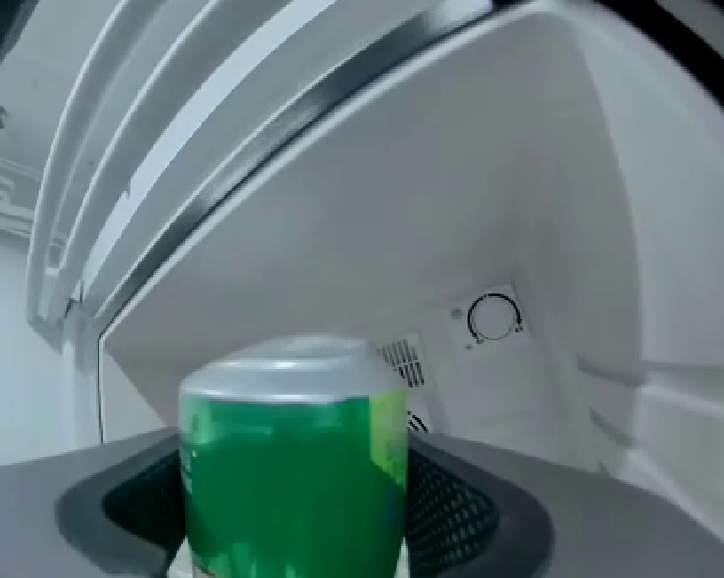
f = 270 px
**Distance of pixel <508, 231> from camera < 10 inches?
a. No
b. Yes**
b. Yes

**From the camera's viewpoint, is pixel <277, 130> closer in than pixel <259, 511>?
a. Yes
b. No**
b. No

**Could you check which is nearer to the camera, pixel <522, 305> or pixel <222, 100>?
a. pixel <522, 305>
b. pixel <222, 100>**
a. pixel <522, 305>

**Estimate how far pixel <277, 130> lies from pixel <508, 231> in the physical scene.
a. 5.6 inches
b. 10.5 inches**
a. 5.6 inches

